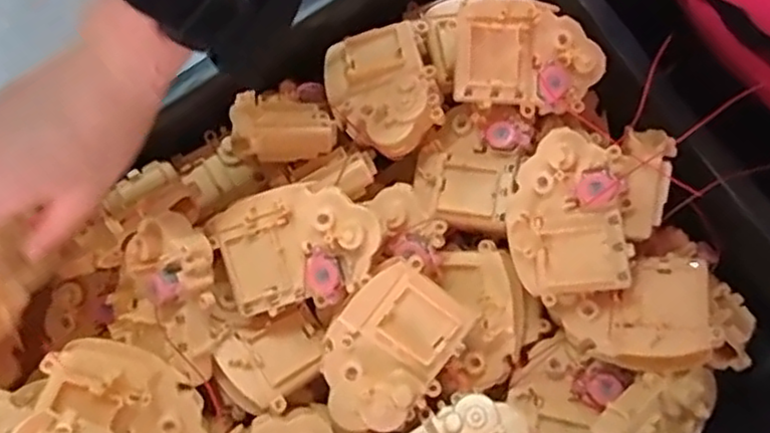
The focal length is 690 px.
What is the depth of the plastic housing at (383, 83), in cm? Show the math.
Opposite edges: (357, 34), (410, 153)
Physical size ≈ 8.8 cm
Size in the image = √((410 − 357)² + (153 − 34)²) = 130 px
Depth = focal length × physical size / size in the image = 690 × 8.8 / 130 = 46.7 cm
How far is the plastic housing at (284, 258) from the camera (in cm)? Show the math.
Opposite edges: (209, 234), (382, 234)
Physical size ≈ 10.2 cm
Size in the image = 382 − 209 = 173 px
Depth = focal length × physical size / size in the image = 690 × 10.2 / 173 = 40.7 cm
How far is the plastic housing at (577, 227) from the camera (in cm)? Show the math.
Opposite edges: (555, 128), (555, 302)
Physical size ≈ 10.5 cm
Size in the image = 302 − 128 = 174 px
Depth = focal length × physical size / size in the image = 690 × 10.5 / 174 = 41.6 cm
